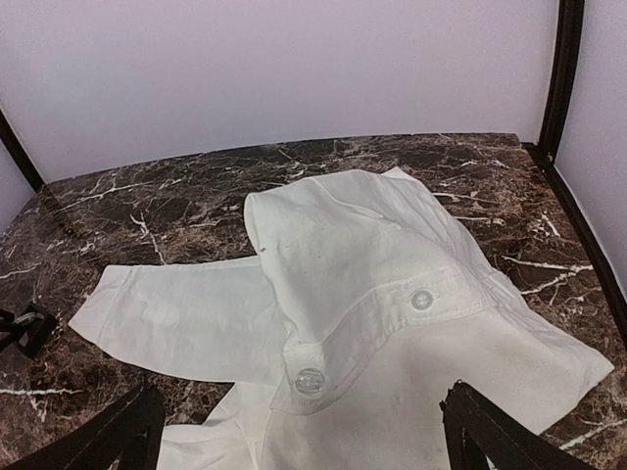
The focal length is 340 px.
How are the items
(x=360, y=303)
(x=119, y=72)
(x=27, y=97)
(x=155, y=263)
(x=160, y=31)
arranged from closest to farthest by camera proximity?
(x=360, y=303) → (x=155, y=263) → (x=160, y=31) → (x=119, y=72) → (x=27, y=97)

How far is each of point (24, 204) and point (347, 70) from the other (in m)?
0.865

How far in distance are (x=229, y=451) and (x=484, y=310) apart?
0.212 meters

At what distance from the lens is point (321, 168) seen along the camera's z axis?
1.604ft

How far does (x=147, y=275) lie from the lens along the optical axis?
0.384 meters

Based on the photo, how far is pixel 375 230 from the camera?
0.160 m

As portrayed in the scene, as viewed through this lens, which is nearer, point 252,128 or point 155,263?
point 155,263

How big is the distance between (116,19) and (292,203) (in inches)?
21.47

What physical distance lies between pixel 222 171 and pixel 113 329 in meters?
0.307

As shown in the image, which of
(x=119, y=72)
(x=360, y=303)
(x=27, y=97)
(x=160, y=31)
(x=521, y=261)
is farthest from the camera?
(x=27, y=97)

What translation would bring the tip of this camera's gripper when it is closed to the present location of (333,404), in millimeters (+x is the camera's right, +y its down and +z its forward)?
(12, 23, 43)

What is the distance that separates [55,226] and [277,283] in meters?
0.633

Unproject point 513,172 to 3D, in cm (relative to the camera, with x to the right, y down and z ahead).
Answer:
(29.8, -9.0, 41.0)

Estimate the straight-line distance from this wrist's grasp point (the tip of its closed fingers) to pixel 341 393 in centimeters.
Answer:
5.0

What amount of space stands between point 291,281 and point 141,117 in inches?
22.90

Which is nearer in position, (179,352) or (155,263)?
(179,352)

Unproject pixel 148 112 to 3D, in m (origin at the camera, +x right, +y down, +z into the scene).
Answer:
(-0.295, -0.234, 0.556)

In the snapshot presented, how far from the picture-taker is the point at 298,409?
0.133 m

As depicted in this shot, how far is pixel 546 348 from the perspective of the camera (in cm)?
16.3

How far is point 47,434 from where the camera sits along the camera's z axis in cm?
24.9

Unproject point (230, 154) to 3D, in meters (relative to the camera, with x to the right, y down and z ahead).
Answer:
(-0.132, -0.145, 0.574)

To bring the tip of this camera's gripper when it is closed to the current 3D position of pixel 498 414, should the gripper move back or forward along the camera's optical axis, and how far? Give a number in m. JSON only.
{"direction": "back", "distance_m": 0.025}

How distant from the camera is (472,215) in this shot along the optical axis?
0.370 m

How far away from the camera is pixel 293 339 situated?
0.135m

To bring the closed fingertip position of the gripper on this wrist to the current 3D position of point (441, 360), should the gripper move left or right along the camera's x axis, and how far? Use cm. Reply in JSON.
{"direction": "right", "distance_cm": 7.8}

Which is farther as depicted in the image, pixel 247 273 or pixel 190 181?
pixel 190 181

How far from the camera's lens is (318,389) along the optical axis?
0.130m
